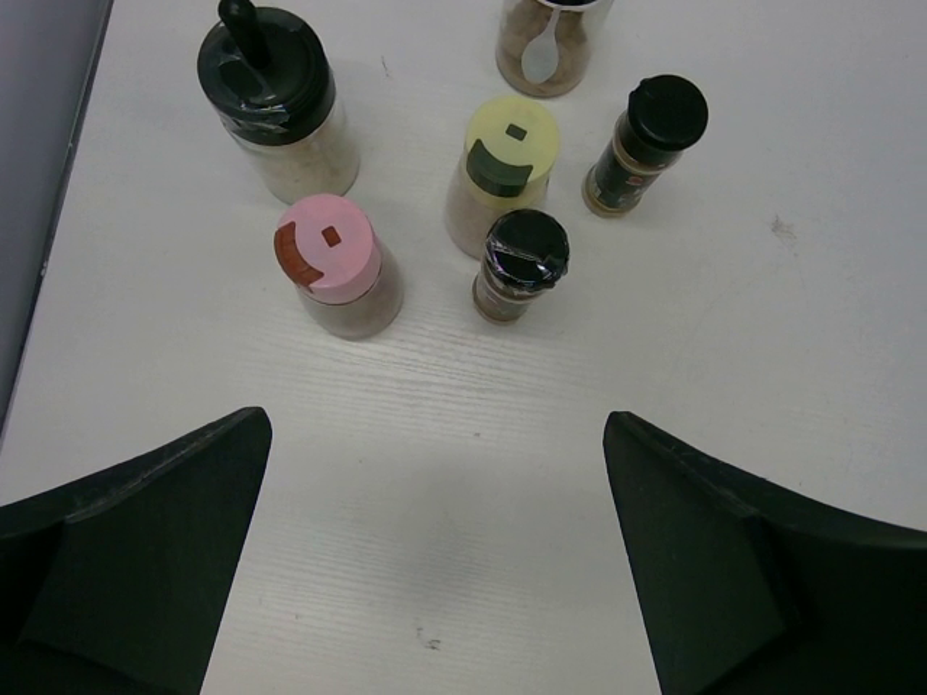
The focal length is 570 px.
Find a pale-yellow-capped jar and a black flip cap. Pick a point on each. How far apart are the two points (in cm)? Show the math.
Pale-yellow-capped jar: at (513, 133), depth ≈ 27.3 cm
Black flip cap: at (262, 65), depth ≈ 26.2 cm
Gap across the image ≈ 12.1 cm
Depth gap = 27.3 - 26.2 = 1.1 cm
Total distance = √(gap across the image² + depth gap²) = √(12.1² + 1.1²) = 12.1 cm
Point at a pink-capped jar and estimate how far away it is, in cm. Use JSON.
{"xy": [342, 271], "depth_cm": 26.1}
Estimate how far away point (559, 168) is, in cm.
38.3
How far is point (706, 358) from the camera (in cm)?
37.0
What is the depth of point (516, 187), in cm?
27.3
